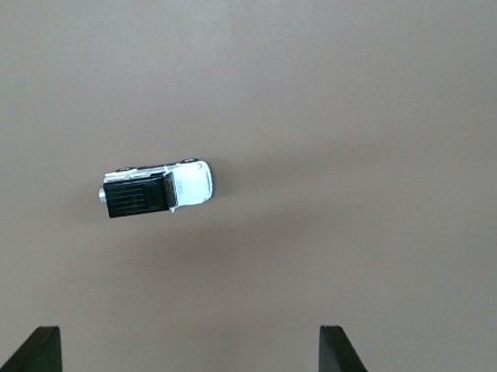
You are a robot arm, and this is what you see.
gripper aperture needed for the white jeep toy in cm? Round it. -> 5
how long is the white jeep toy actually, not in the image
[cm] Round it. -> 13
